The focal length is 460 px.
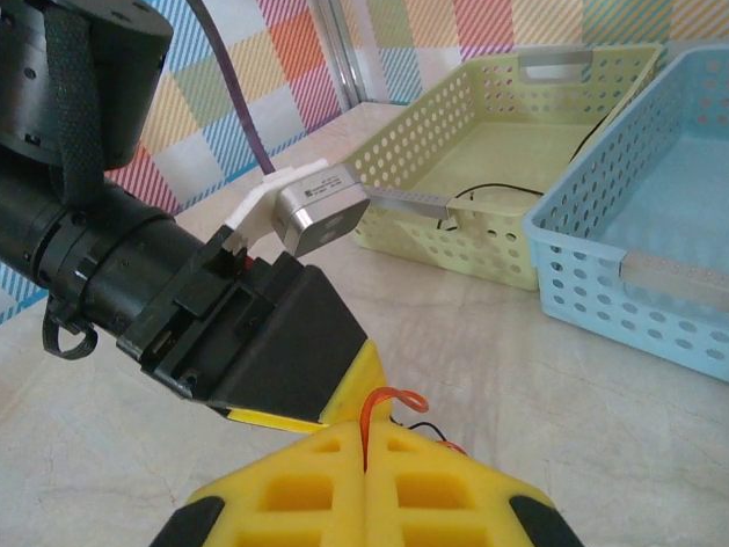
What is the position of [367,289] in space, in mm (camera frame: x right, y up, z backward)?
(3, -14, -410)

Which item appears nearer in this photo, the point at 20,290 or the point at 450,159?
the point at 450,159

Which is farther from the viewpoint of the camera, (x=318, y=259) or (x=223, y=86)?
(x=223, y=86)

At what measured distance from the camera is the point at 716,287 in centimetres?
20.8

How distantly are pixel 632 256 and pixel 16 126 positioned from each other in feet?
0.89

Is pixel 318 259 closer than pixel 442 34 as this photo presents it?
Yes

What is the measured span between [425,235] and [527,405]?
0.16 meters

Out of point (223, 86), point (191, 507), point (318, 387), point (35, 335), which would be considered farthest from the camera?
point (223, 86)

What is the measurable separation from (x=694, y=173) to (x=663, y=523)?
0.31 m

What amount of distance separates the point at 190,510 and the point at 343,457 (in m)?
0.03

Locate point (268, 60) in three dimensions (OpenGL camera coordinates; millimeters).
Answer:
(-157, 347, -739)

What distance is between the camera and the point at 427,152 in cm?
52.5

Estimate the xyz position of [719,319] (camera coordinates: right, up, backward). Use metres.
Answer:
(0.178, -0.023, -0.228)

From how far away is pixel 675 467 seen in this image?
0.23m

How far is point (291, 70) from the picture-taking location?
77.0cm

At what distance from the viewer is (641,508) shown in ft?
0.73

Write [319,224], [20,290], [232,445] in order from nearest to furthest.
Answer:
[319,224] → [232,445] → [20,290]

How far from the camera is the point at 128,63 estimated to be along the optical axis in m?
0.15

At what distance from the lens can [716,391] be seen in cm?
25.5

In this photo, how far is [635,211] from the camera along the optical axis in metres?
0.38

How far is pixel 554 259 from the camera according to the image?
0.28 meters

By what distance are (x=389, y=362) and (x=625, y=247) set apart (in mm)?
203

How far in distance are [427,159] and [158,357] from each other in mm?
429
